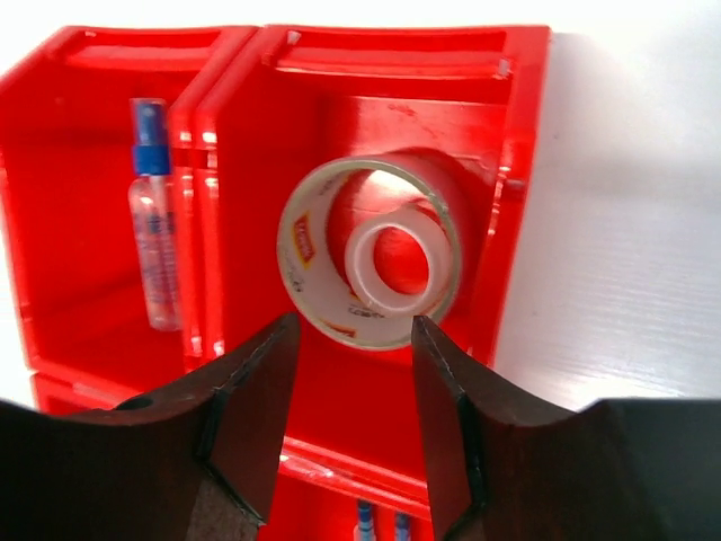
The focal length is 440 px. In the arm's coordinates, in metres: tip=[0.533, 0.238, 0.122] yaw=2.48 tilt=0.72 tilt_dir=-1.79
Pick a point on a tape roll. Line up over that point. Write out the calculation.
Tape roll: pixel (362, 315)
Spot straight below the gripper: (419, 269)
Error right in the image ≈ -0.022 m
Error up in the image ≈ -0.019 m
Image right, in the arm's axes = (cos(yaw), sin(yaw)) = (cos(2.48), sin(2.48)) = (-0.789, 0.614)
Image up, in the arm's axes = (-sin(yaw), cos(yaw)) = (-0.614, -0.789)
Move = error right * image right + error up * image up = -0.022 * (-0.789, 0.614) + (-0.019) * (-0.614, -0.789) = (0.029, 0.001) m
New position = tip + move = (0.533, 0.238) + (0.029, 0.001) = (0.562, 0.239) m
Distance to move = sqrt(0.029^2 + 0.001^2) = 0.029 m
Lined up before the move (within 0.02 m)? 0.029 >= 0.02, so no
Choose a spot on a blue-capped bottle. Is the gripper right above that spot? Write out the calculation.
Blue-capped bottle: pixel (151, 202)
Spot straight below the gripper: (419, 269)
Error right in the image ≈ -0.146 m
Error up in the image ≈ 0.032 m
Image right, in the arm's axes = (cos(yaw), sin(yaw)) = (cos(2.48), sin(2.48)) = (-0.789, 0.614)
Image up, in the arm's axes = (-sin(yaw), cos(yaw)) = (-0.614, -0.789)
Move = error right * image right + error up * image up = -0.146 * (-0.789, 0.614) + 0.032 * (-0.614, -0.789) = (0.096, -0.115) m
New position = tip + move = (0.533, 0.238) + (0.096, -0.115) = (0.629, 0.123) m
Distance to move = sqrt(0.096^2 + (-0.115)^2) = 0.150 m
Lined up (within 0.02 m)? 0.150 >= 0.02, so no
